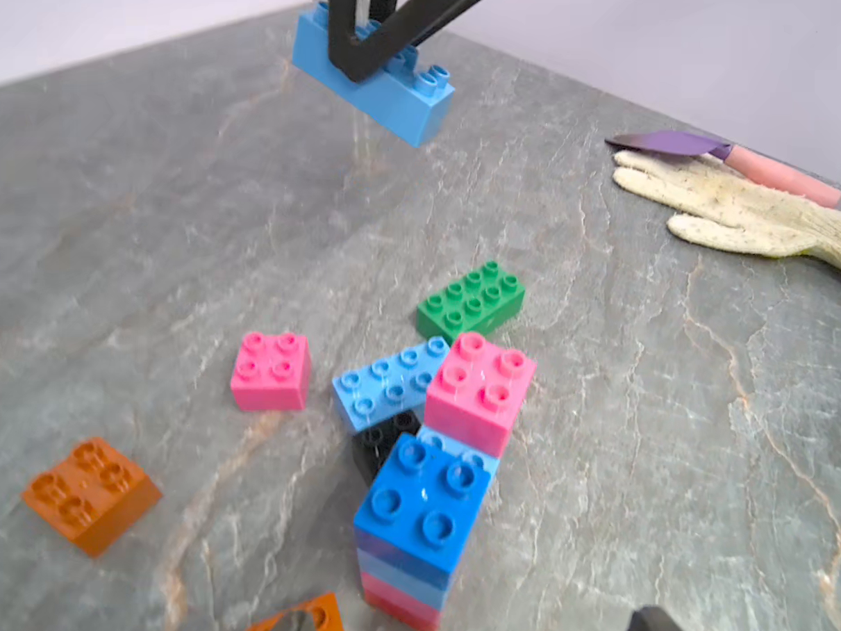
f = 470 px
If the image centre were the origin and the x-axis pointed left, would the glove's x value be negative or positive?
A: negative
B: positive
A
Sharing only one half of the picture, right or left, which half would mostly leave out the loose pink square at (270, 371)?
A: left
B: right
B
If you're looking at the pink top square at (480, 391) in the image and want to look at the glove next, which way do you shift your gaze, left or right?
A: left
B: right
B
In the OpenGL convention, where the camera looks down the negative z axis, which object has the more negative z value, the glove or the spare orange brick at (89, 492)?
A: the spare orange brick
B: the glove
B
If the picture were mirrored vertically, on which side of the loose pink square at (270, 371) would the spare orange brick at (89, 492) show up, right or left?
A: right
B: left
B
If the spare orange brick at (89, 492) slid into the pink top square at (480, 391), which way would the pink top square at (480, 391) get knocked from the camera's view, left or right?
A: left
B: right
B
